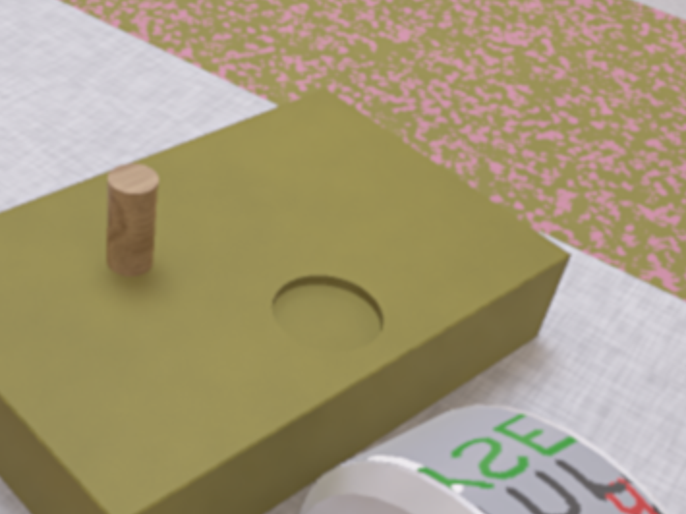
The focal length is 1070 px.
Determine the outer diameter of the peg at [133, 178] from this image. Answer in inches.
0.5 inches
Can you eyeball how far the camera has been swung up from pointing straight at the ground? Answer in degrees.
52 degrees
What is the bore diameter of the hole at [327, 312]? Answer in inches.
1.1 inches
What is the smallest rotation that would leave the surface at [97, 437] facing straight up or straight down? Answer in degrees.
0 degrees
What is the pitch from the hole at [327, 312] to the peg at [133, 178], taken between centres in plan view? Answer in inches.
2.0 inches
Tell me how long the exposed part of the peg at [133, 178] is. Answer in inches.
1.0 inches
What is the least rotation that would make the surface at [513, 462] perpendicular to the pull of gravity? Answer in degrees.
17 degrees
